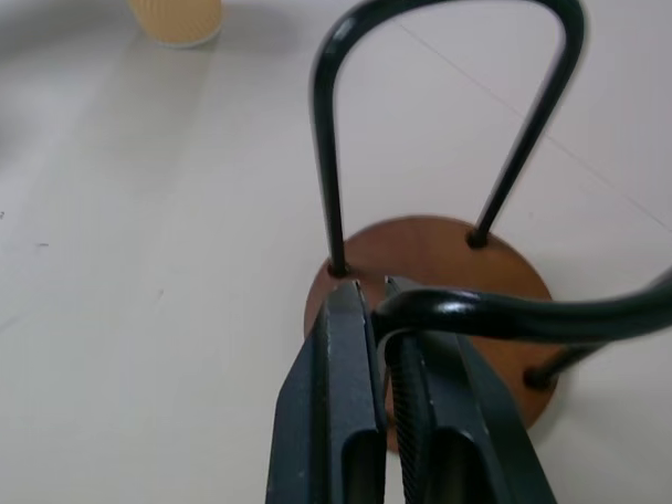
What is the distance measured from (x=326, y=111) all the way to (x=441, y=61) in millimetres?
213

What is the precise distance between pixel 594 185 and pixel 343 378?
0.229 m

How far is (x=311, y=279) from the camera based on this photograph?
201 mm

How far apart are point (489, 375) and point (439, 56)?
264 millimetres

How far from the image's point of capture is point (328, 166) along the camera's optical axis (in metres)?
0.123

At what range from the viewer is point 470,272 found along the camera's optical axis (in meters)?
0.197

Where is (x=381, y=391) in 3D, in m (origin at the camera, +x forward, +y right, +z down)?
(0.064, 0.007, 0.020)

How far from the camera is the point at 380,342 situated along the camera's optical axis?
0.078m

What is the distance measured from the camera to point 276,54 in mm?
285

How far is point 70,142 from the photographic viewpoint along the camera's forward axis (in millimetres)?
240

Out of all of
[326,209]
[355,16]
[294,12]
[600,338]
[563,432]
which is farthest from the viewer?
[294,12]

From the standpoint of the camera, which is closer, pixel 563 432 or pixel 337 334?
pixel 337 334

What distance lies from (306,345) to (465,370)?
0.087 feet

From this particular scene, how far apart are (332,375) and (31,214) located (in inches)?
8.59

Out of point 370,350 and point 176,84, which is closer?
point 370,350

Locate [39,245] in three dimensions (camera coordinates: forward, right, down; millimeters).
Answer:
(208, -145, -3)

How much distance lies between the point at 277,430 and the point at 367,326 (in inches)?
0.88

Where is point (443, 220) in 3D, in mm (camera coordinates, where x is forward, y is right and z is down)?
(209, 51, -15)

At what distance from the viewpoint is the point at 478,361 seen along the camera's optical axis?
2.87 inches

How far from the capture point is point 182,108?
0.844 feet

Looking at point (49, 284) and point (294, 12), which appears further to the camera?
point (294, 12)

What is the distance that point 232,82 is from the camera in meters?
0.270

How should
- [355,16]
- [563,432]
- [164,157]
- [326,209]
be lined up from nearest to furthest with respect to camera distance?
1. [355,16]
2. [326,209]
3. [563,432]
4. [164,157]
